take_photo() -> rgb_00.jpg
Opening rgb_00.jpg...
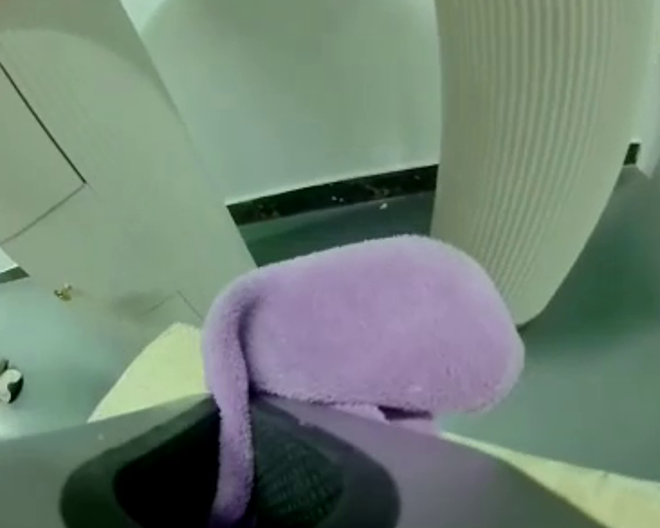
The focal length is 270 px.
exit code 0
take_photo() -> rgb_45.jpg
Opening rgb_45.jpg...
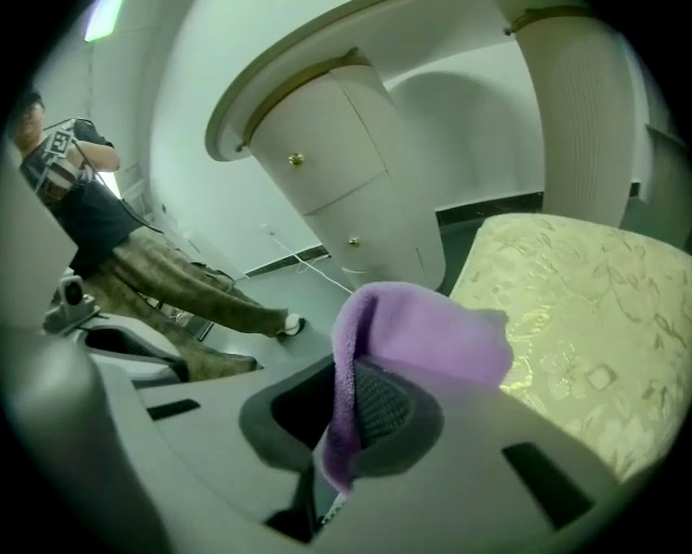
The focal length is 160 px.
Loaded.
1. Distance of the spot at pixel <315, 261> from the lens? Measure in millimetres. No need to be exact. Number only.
1354
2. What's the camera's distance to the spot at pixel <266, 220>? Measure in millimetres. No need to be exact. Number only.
1266
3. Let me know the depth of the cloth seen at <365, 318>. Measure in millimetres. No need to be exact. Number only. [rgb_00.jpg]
105
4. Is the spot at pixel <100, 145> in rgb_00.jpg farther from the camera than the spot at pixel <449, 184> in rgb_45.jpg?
No.
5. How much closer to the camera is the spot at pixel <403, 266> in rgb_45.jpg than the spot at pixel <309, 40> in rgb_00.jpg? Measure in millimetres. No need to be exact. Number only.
94
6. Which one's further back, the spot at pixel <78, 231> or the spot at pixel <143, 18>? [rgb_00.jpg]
spot at pixel <143, 18>
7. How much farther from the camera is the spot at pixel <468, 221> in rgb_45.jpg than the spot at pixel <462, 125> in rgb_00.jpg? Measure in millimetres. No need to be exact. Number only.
356
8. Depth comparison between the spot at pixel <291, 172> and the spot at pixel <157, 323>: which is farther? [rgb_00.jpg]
spot at pixel <291, 172>
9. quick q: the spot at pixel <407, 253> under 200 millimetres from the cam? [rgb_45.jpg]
No.
